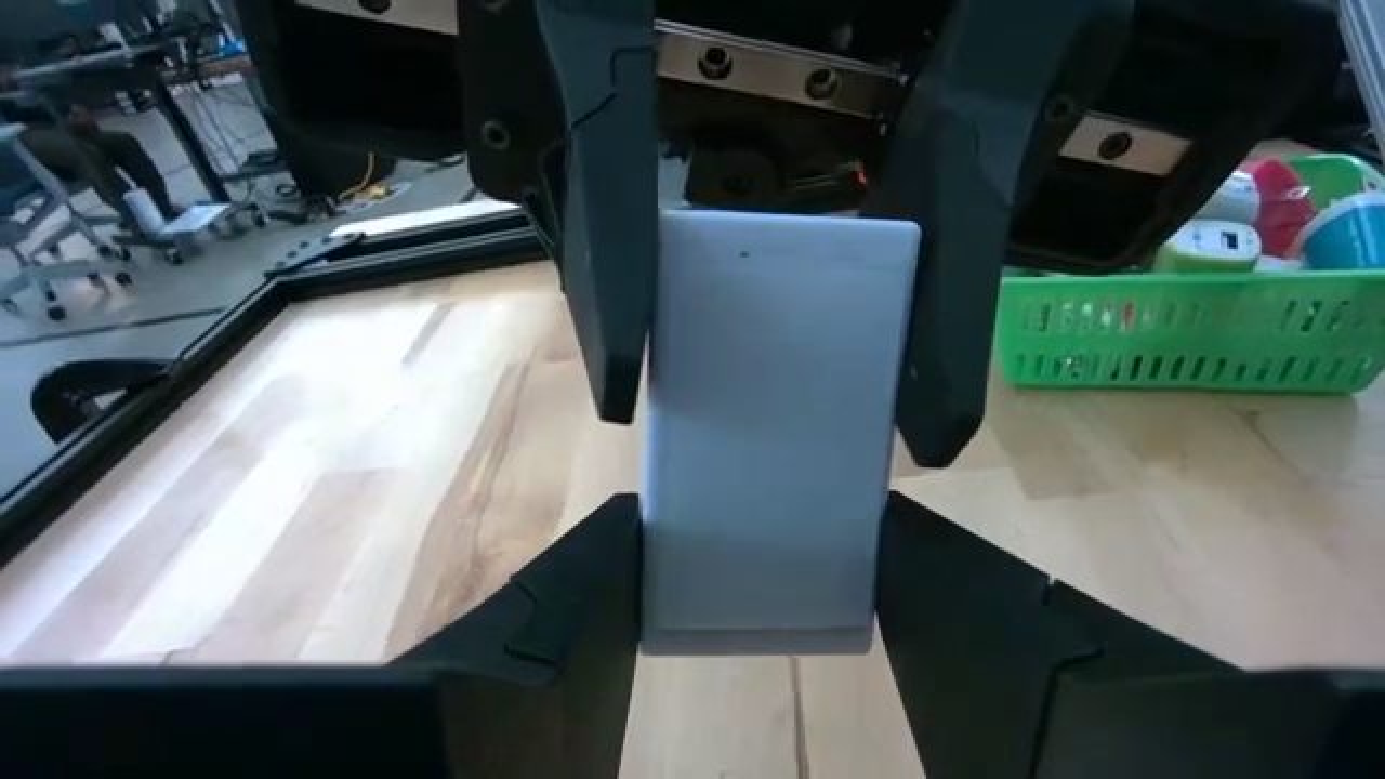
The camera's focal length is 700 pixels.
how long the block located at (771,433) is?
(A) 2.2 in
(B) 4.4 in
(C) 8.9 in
(A) 2.2 in
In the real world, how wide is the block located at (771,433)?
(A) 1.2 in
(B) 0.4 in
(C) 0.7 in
(A) 1.2 in
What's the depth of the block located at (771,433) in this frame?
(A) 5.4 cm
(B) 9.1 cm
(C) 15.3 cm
(B) 9.1 cm
